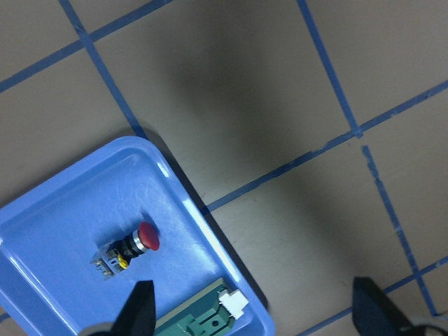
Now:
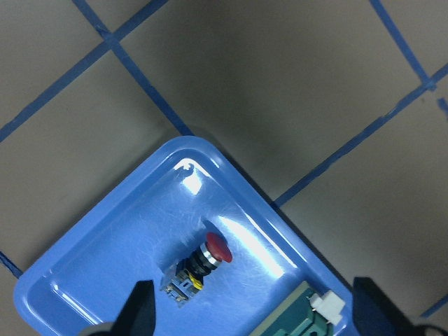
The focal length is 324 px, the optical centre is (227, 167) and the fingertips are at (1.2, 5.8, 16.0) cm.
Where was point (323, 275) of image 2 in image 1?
[236, 276]
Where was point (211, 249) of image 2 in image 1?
[141, 237]
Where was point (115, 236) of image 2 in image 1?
[61, 209]
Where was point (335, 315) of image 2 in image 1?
[238, 310]
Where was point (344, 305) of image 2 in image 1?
[247, 303]
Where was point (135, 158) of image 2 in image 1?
[90, 146]
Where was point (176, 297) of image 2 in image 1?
[104, 271]
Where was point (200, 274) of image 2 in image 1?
[127, 255]
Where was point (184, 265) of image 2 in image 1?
[115, 246]
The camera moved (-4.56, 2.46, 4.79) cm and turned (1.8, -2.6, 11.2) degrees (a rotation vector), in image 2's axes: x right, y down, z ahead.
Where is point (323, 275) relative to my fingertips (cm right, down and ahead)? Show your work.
Match in image 1: (236, 276)
Lens distortion: small
Without the rotation = (236, 276) rotated by (-1.8, 2.6, -11.2) degrees = (273, 282)
Shift in x = 273 − 323 = -50 px
Pixels from centre = 273 − 227 = 46 px
Depth = (focal length × move right − pixels from centre × move ahead) / shift = (324 × (-4.56) − 46 × 4.79) / (-50) = (-1477.44 − 220.34) / (-50) = -1697.78 / (-50) = 34.0 cm
Right of the camera = (x − centre x) × depth / focal length = (323 − 227) × 34.0 / 324 = 10.1 cm
Down from the camera = (y − centre y) × depth / focal length = (275 − 167) × 34.0 / 324 = 11.3 cm
From the fingertips = (right, down, depth) − fingertips = (10.1, 11.3, 34.0) − (1.2, 5.8, 16.0) = (8.9, 5.5, 18.0) cm
Is that point where the fingertips would close? no
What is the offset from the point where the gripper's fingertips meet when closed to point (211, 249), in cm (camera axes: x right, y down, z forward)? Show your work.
Match in image 1: (141, 237)
Lens distortion: small
Without the rotation = (141, 237) rotated by (-1.8, 2.6, -11.2) degrees = (172, 261)
Shift in x = 172 − 211 = -39 px
Pixels from centre = 172 − 227 = -55 px
Depth = (focal length × move right − pixels from centre × move ahead) / shift = (324 × (-4.56) − (-55) × 4.79) / (-39) = (-1477.44 − (-263.45)) / (-39) = -1213.99 / (-39) = 31.1 cm
Right of the camera = (x − centre x) × depth / focal length = (211 − 227) × 31.1 / 324 = -1.5 cm
Down from the camera = (y − centre y) × depth / focal length = (249 − 167) × 31.1 / 324 = 7.9 cm
From the fingertips = (right, down, depth) − fingertips = (-1.5, 7.9, 31.1) − (1.2, 5.8, 16.0) = (-2.7, 2.1, 15.1) cm
Is that point where the fingertips would close? no
